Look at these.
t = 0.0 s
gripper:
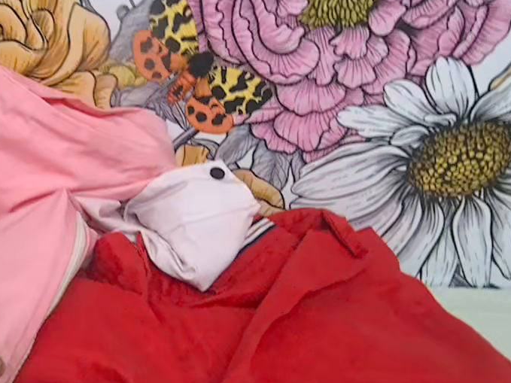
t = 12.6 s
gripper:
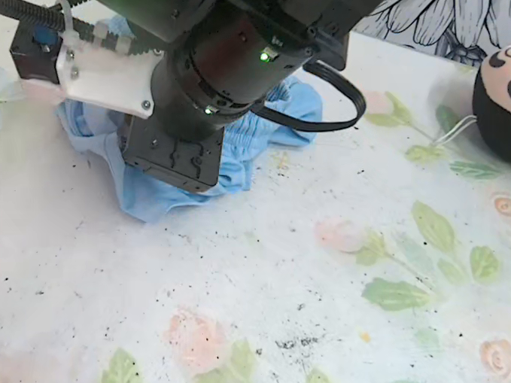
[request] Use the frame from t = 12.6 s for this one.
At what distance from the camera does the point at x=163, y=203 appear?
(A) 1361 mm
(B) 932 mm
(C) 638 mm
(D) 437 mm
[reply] (D)
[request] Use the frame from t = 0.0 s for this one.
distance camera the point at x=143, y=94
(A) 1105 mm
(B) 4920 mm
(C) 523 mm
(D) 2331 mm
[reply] (C)
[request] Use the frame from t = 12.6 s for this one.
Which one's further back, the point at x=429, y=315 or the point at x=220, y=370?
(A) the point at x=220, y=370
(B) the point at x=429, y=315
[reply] (B)
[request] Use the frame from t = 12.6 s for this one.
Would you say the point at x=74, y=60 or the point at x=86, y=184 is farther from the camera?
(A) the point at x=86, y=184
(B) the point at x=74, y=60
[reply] (A)
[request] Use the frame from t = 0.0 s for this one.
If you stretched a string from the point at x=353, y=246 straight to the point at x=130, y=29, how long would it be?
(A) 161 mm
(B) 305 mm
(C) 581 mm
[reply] (B)
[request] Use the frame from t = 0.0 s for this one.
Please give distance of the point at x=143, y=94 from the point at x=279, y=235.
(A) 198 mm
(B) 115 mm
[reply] (A)
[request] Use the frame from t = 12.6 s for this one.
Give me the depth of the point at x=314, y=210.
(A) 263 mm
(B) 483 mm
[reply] (B)
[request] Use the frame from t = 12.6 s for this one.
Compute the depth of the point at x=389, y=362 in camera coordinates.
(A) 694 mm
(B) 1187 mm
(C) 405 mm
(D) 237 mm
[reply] (C)
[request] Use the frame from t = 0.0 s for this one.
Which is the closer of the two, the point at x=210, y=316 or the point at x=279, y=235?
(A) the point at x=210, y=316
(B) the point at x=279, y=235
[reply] (A)
